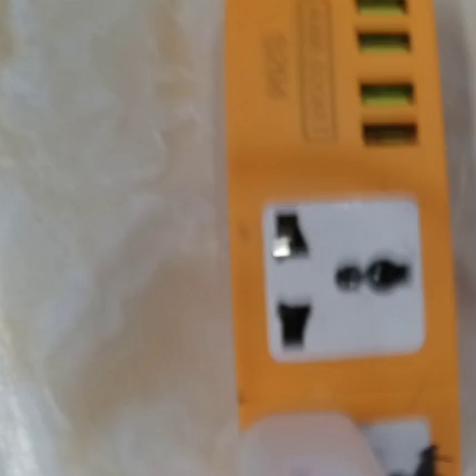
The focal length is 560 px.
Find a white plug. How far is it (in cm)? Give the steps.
Pixel: (306, 443)
Edge pixels: (242, 444), (368, 444)
Size in the image = 368 - 242 = 126 px
Physical size ≈ 2.5 cm
Depth = focal length * physical size / size in the image = 560 * 2.5 / 126 = 11.1 cm
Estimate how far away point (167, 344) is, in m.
0.144
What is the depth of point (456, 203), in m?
0.155
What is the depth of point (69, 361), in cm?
14.1
